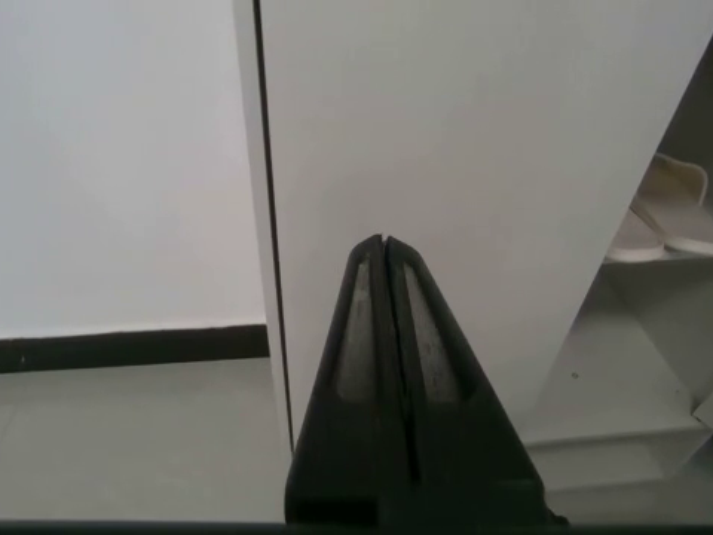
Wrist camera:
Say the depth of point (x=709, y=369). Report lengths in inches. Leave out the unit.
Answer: 21.8
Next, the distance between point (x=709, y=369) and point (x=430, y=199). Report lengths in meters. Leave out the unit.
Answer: 0.472
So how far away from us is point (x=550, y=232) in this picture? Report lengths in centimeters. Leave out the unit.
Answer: 32.0
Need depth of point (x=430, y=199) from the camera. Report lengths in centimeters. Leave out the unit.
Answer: 28.5
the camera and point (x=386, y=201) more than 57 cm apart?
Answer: No.
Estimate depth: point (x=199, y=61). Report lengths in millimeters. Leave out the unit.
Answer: 480
